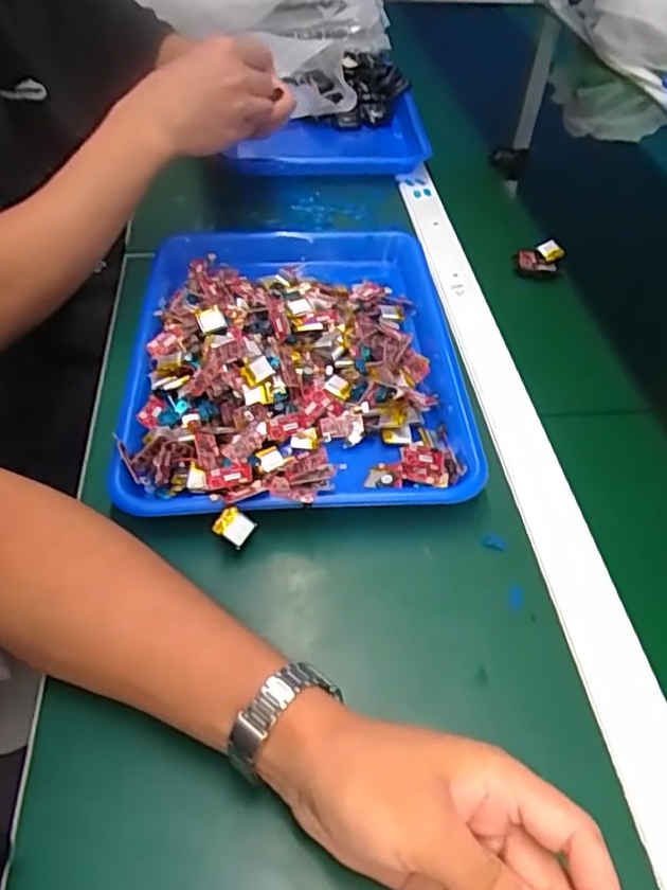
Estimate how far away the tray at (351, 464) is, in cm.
54.1
